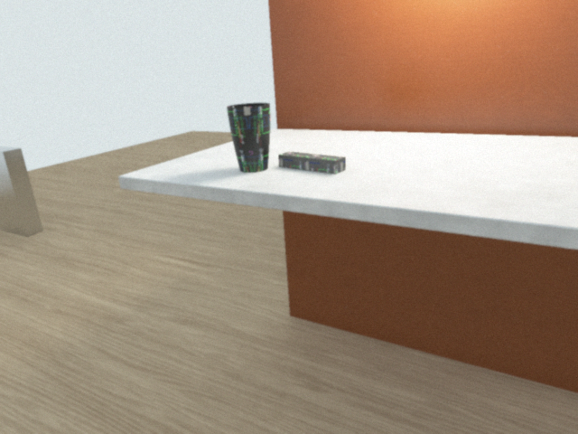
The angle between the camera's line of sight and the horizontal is 20°.
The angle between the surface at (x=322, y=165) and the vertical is 0°.
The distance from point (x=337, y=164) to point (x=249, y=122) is 195 millimetres.
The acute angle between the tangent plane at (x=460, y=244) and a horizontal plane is 90°.
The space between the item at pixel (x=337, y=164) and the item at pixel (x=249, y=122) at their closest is 19 millimetres.
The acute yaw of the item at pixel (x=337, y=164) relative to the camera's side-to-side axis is 38°.
